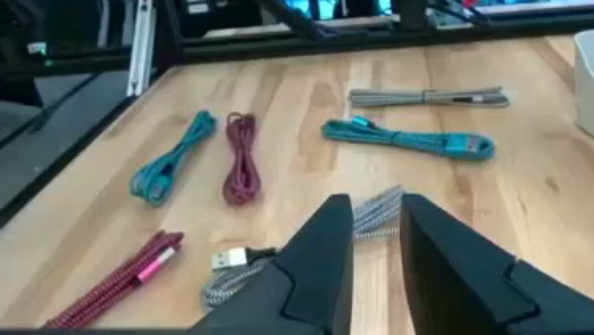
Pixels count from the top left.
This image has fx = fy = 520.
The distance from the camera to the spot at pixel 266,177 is 0.46 meters.
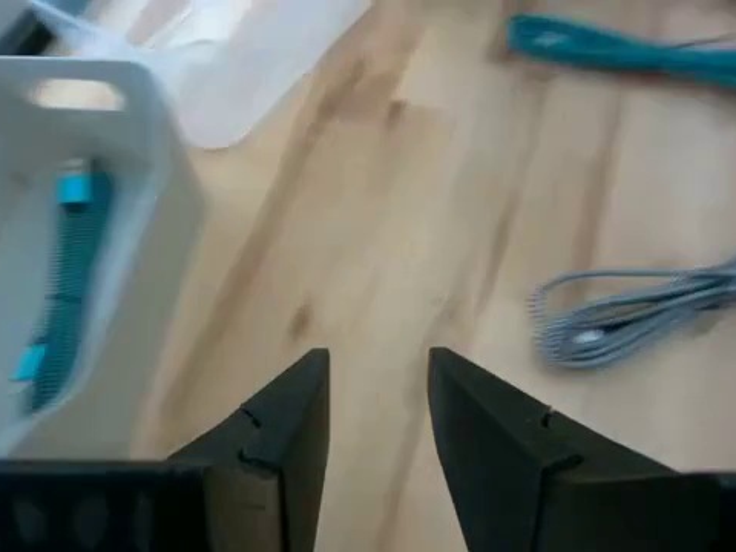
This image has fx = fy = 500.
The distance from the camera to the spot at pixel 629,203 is 0.27 meters.
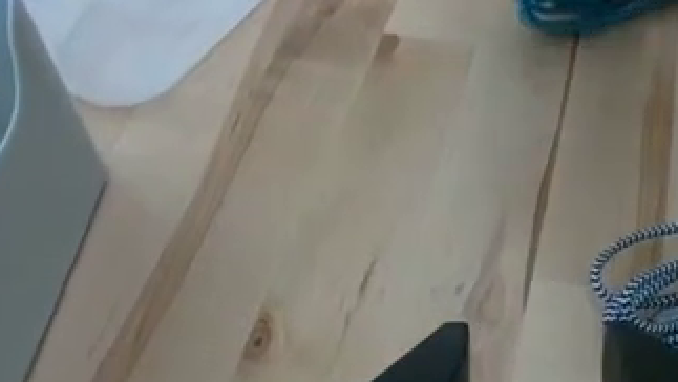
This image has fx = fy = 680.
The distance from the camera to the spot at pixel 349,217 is 0.26 meters.
